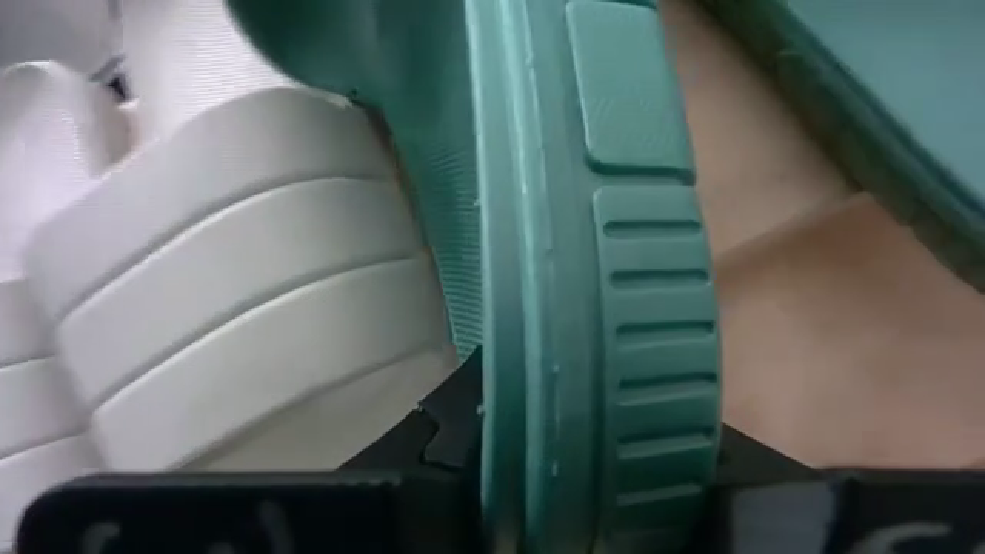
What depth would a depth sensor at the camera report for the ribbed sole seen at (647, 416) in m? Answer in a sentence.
From where the picture was taken, the ribbed sole seen at (647, 416) is about 0.055 m away.
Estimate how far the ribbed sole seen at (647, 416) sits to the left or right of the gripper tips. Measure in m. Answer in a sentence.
The off-center distance of the ribbed sole seen at (647, 416) from the gripper centerline is 0.007 m right.
